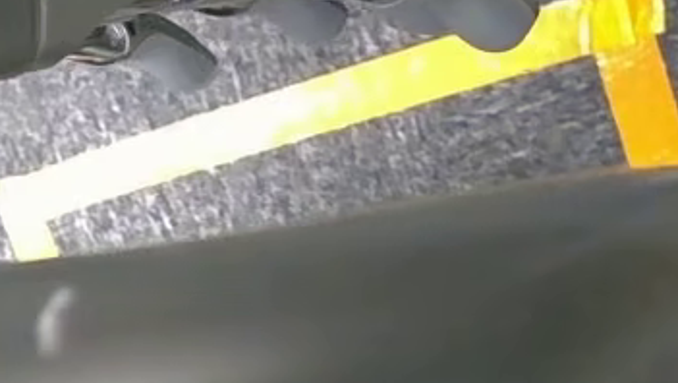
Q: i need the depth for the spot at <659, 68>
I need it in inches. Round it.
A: Approx. 26 in.
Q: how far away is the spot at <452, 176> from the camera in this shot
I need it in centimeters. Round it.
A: Approx. 70 cm.
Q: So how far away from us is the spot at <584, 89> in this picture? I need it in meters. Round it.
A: Approx. 0.67 m.
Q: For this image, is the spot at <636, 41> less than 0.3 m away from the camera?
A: No.
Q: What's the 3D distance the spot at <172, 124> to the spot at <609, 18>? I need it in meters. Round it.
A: Approx. 0.37 m.
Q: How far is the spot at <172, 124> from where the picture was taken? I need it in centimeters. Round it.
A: Approx. 73 cm.
